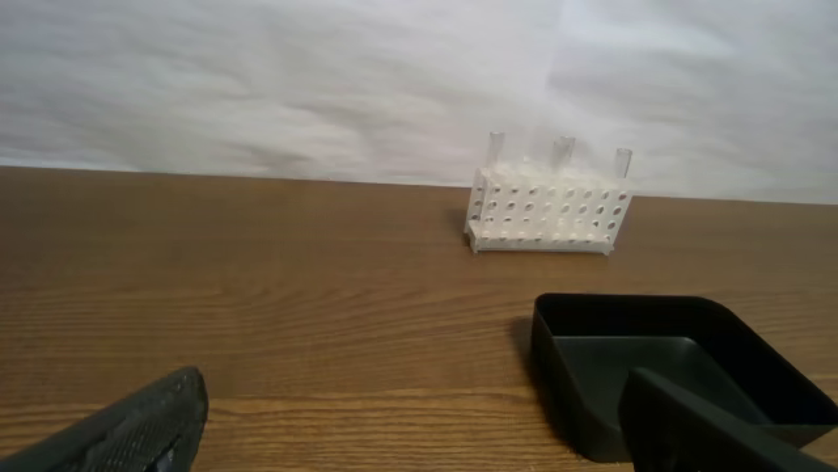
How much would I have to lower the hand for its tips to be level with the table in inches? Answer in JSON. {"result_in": 6.9}
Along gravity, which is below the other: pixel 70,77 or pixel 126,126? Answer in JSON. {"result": "pixel 126,126"}
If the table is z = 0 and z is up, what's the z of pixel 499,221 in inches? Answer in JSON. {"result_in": 1.5}
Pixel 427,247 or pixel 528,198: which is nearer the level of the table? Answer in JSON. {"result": "pixel 427,247"}
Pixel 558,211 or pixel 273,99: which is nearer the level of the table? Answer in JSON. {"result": "pixel 558,211"}
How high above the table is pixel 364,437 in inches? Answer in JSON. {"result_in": 0.0}
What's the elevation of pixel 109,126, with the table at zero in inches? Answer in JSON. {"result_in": 2.3}
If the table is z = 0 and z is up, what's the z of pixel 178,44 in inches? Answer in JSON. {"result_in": 6.6}
